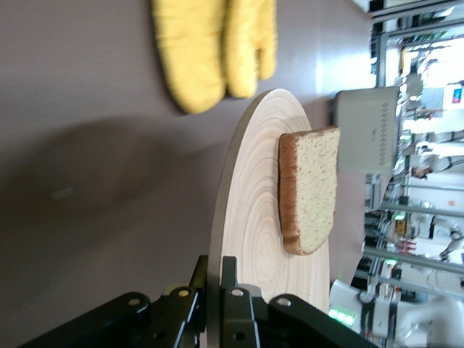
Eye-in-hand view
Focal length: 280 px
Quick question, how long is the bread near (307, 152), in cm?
Estimated 11.4 cm.
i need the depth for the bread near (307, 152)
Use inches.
Looks like 9.5 in.
